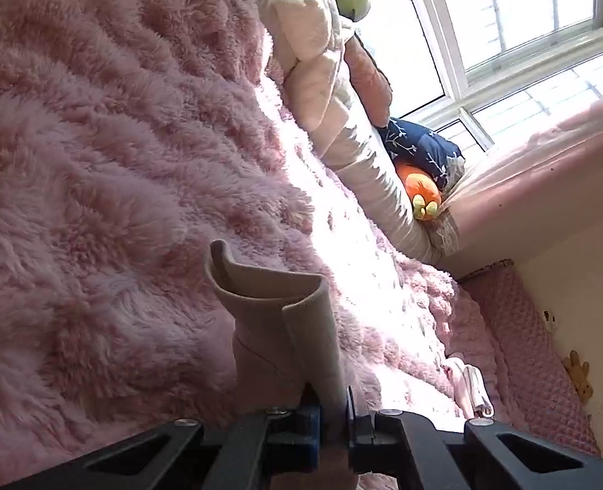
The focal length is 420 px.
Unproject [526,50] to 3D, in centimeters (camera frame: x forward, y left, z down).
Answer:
(193.5, -122.8, -114.7)

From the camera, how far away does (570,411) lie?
1.69 metres

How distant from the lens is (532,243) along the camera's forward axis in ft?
6.88

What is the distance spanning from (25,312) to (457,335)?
167.3 centimetres

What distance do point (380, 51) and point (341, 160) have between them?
105.3 centimetres

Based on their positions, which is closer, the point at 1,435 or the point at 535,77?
the point at 1,435

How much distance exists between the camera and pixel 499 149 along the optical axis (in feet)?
5.11

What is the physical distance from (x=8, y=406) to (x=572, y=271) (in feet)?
8.74

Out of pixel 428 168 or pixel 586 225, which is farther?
pixel 586 225

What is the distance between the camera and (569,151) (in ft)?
4.59

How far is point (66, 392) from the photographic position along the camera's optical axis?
0.398 ft

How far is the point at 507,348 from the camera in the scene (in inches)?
76.14

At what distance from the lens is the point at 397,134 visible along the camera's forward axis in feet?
5.29

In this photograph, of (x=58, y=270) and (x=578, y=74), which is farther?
(x=578, y=74)

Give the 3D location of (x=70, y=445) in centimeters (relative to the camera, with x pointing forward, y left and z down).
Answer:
(11.2, 7.9, 6.4)

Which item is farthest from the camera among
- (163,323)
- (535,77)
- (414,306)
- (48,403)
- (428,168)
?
(535,77)

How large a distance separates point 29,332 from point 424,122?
2.30 metres

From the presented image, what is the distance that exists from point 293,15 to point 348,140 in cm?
42.1

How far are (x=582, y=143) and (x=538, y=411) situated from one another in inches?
51.68

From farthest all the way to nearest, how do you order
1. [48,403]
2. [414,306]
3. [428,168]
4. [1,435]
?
[428,168] > [414,306] > [48,403] > [1,435]

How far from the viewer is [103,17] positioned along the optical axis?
0.24 m

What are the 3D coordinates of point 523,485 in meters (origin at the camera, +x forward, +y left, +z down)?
(0.057, -0.039, 0.042)

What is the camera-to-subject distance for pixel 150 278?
0.19 metres
